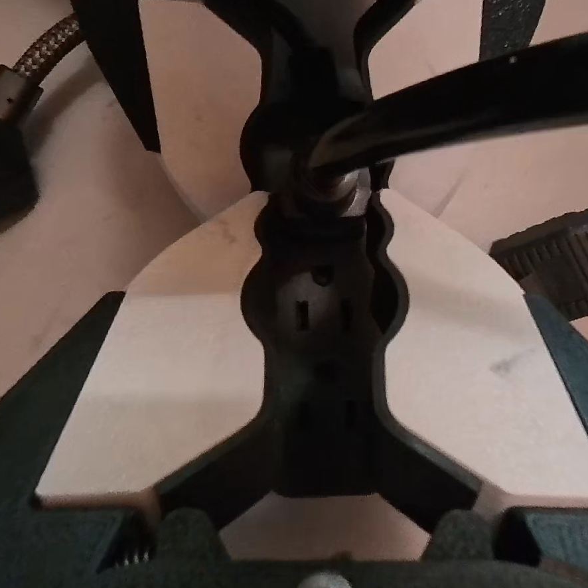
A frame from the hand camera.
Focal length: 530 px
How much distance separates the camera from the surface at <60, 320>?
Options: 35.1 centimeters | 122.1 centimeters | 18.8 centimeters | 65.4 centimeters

18.8 centimeters

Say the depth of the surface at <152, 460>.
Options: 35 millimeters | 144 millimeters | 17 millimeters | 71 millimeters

71 millimeters

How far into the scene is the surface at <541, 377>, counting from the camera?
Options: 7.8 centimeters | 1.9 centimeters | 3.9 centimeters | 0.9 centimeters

7.8 centimeters

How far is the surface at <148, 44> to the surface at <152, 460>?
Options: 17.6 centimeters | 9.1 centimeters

9.1 centimeters

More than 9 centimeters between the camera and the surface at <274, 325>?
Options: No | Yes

Yes

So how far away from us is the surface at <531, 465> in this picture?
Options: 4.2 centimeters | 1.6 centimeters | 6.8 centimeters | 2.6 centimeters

6.8 centimeters

